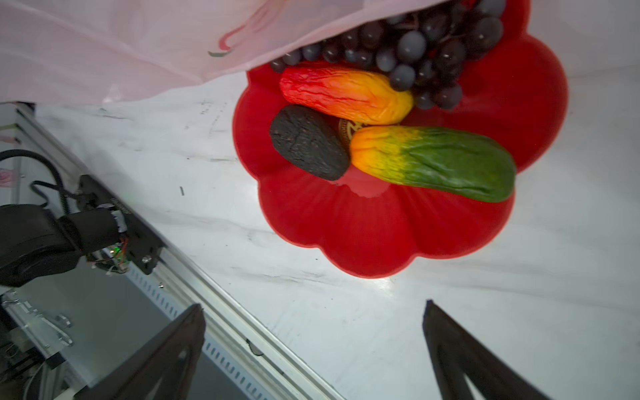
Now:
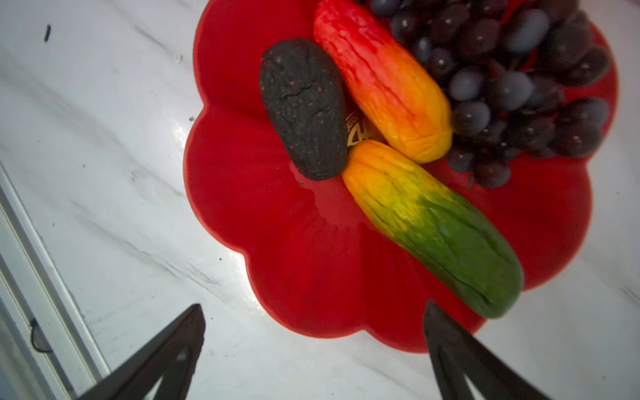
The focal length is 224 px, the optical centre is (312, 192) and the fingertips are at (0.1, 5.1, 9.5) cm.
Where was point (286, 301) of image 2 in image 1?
[360, 262]
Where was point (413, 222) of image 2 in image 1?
[404, 168]
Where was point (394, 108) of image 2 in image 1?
[354, 105]
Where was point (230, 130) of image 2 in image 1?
[276, 182]
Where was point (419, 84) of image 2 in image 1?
[357, 82]
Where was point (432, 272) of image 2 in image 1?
[445, 192]
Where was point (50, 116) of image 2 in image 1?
[201, 229]
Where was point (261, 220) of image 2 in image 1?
[321, 221]
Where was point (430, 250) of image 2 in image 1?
[426, 179]
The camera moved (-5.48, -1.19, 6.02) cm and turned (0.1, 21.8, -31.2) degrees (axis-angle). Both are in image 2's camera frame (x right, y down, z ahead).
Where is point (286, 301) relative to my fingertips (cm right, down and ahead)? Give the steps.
In image 1: (360, 262)
Lens distortion: small
Without the rotation = (360, 262) rotated by (-0.1, -21.8, 31.2) degrees = (233, 256)
Shift in x = 233 − 286 = -53 px
Pixels from centre = 233 − 312 = -79 px
Depth = (focal length × move right − pixels from centre × move ahead) / shift = (224 × (-5.48) − (-79) × 6.02) / (-53) = (-1227.52 − (-475.58)) / (-53) = -751.94 / (-53) = 14.2 cm
Right of the camera ≈ -1.6 cm
Down from the camera ≈ 6.5 cm
Offset = (right, down, depth) − fingertips = (-1.6, 6.5, 14.2) − (0.1, 5.1, 9.5) = (-1.7, 1.4, 4.7) cm
Would the fingertips close on that exact spot? no
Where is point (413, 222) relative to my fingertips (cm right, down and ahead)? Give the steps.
In image 1: (404, 168)
Lens distortion: small
Without the rotation = (404, 168) rotated by (-0.1, -21.8, 31.2) degrees = (317, 196)
Shift in x = 317 − 413 = -96 px
Pixels from centre = 317 − 312 = 5 px
Depth = (focal length × move right − pixels from centre × move ahead) / shift = (224 × (-5.48) − 5 × 6.02) / (-96) = (-1227.52 − 30.1) / (-96) = -1257.62 / (-96) = 13.1 cm
Right of the camera ≈ 5.9 cm
Down from the camera ≈ 1.6 cm
Offset = (right, down, depth) − fingertips = (5.9, 1.6, 13.1) − (0.1, 5.1, 9.5) = (5.8, -3.5, 3.6) cm
Would the fingertips close on that exact spot? no
